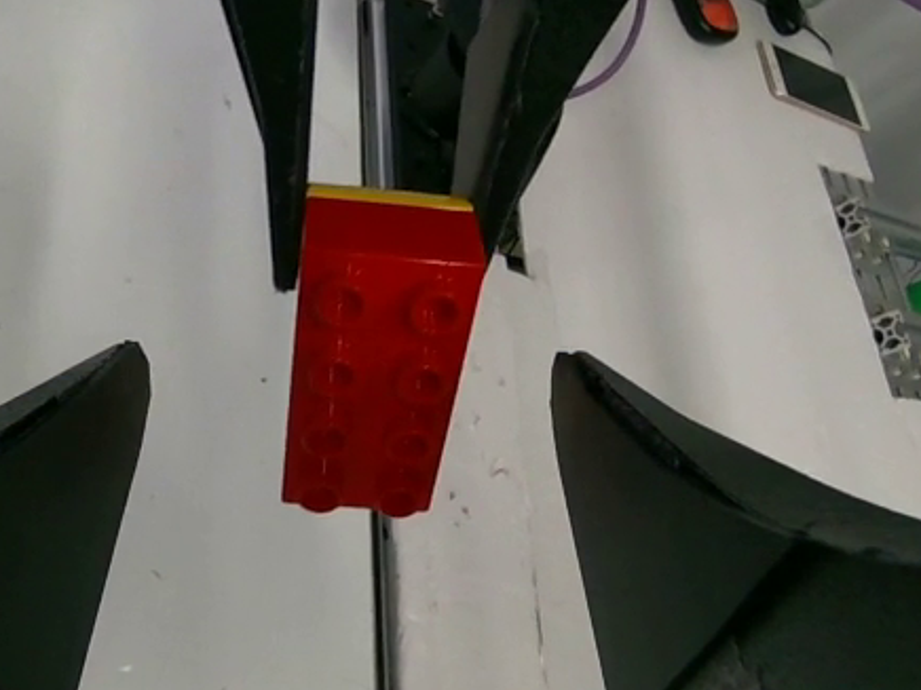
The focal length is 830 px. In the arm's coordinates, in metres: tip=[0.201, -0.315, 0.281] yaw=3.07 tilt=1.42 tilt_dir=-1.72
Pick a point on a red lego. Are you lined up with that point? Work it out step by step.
Red lego: pixel (393, 260)
Where the gripper would land, going straight down: (346, 364)
Gap right in the picture ~ 0.000 m
Gap up in the picture ~ 0.012 m
Picture right, in the arm's axes = (cos(yaw), sin(yaw)) = (cos(3.07), sin(3.07)) = (-0.997, 0.072)
Picture up, in the arm's axes = (-sin(yaw), cos(yaw)) = (-0.072, -0.997)
Move = gap right * picture right + gap up * picture up = 0.000 * (-0.997, 0.072) + 0.012 * (-0.072, -0.997) = (-0.001, -0.012) m
Goal = tip + move = (0.201, -0.315) + (-0.001, -0.012) = (0.200, -0.327) m
Distance to move = sqrt((-0.001)**2 + (-0.012)**2) = 0.012 m
Lined up (within 0.02 m)? 0.012 < 0.02, so yes
